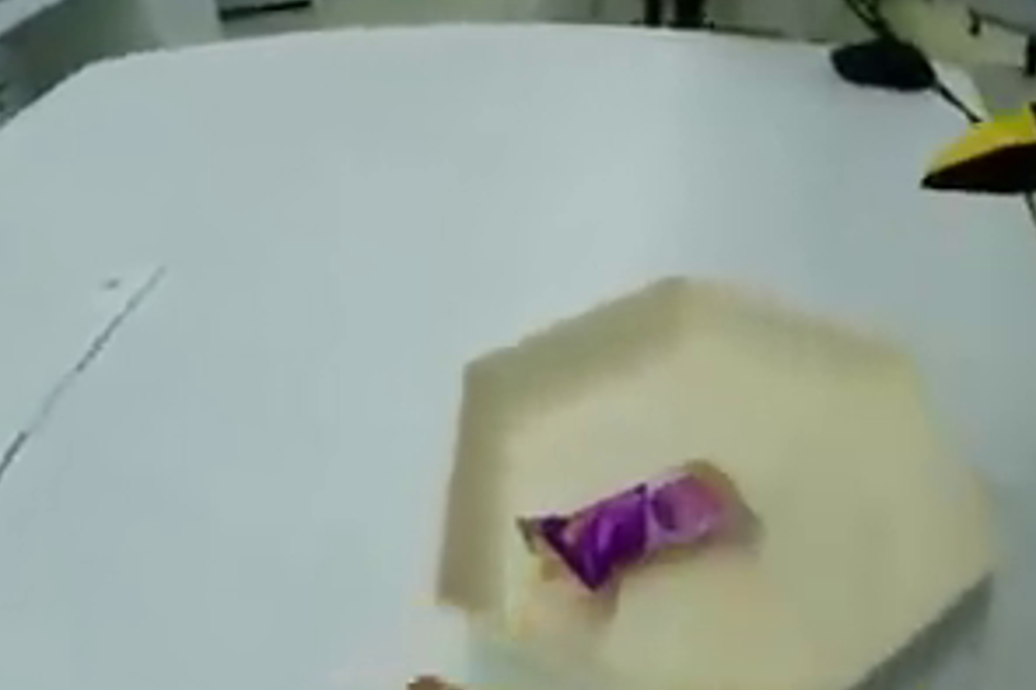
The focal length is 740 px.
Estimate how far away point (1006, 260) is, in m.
0.40
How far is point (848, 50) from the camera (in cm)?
59.0
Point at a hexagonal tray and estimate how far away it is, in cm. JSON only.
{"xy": [684, 369], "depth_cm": 34.2}
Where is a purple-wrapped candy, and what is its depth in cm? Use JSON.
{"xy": [694, 506], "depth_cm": 27.2}
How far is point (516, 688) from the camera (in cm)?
24.7
